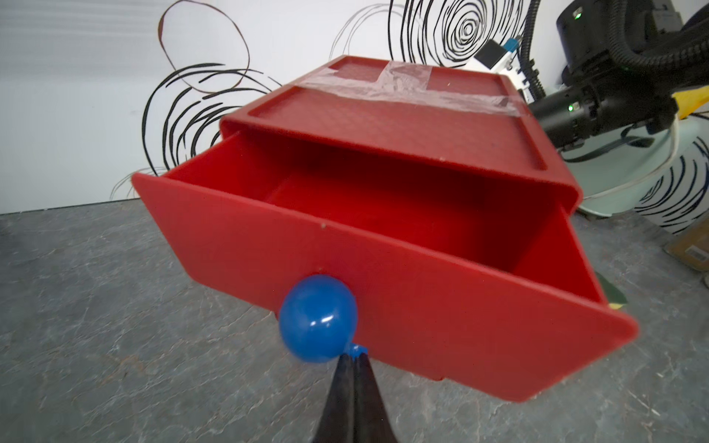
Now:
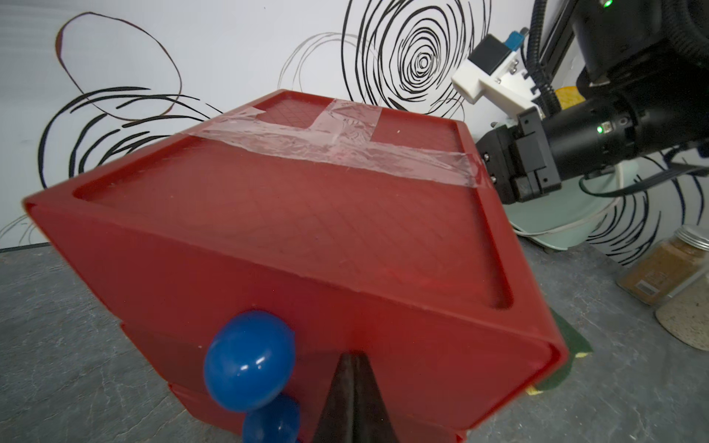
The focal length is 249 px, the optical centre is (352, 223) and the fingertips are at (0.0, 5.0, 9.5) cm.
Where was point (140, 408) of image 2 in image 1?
[234, 312]
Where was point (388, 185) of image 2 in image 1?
[446, 118]
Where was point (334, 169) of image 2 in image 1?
[405, 106]
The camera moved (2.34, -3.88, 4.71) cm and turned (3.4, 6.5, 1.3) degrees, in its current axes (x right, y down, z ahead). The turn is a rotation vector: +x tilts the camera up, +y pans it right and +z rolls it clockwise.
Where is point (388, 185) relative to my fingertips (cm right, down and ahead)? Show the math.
In image 1: (446, 118)
Lens distortion: small, but non-square pixels can throw off triangulation
Depth ≈ 13.0 cm
Right of the camera = (x − centre x) × depth / focal length = (388 − 352) × 13.0 / 249 = 1.9 cm
Down from the camera = (y − centre y) × depth / focal length = (185 − 223) × 13.0 / 249 = -2.0 cm
Offset = (right, down, depth) − fingertips = (1.9, -2.0, 13.0) − (0.0, 5.0, 9.5) = (1.9, -7.0, 3.5) cm
Between the fingers? no
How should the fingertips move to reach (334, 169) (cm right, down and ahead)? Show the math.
In image 1: (405, 106)
Lens distortion: small, but non-square pixels can throw off triangulation
Depth ≈ 13.7 cm
Right of the camera ≈ -1.0 cm
Down from the camera ≈ -2.8 cm
Offset = (right, down, depth) − fingertips = (-1.0, -2.8, 13.7) − (0.0, 5.0, 9.5) = (-1.0, -7.8, 4.2) cm
Between the fingers? no
